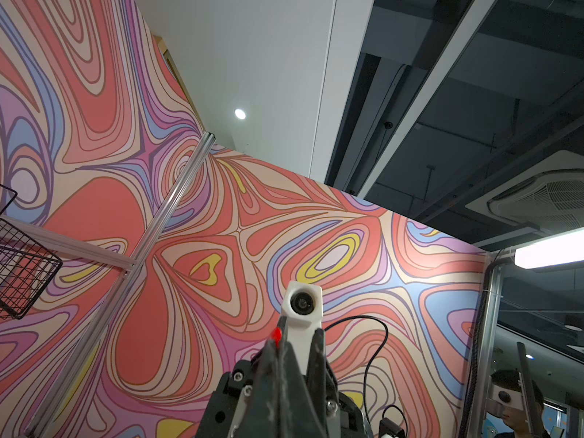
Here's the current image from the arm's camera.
[request] From where this photo was taken, how far away is pixel (58, 376)? (Unit: centimeters) Number only.
[reply] 64.3
[request] ok so pixel (103, 271) and pixel (278, 404), which one is further away from the camera in this shot
[reply] pixel (103, 271)
[request] Would you say pixel (4, 139) sits under 81cm away from the camera?
[reply] Yep.
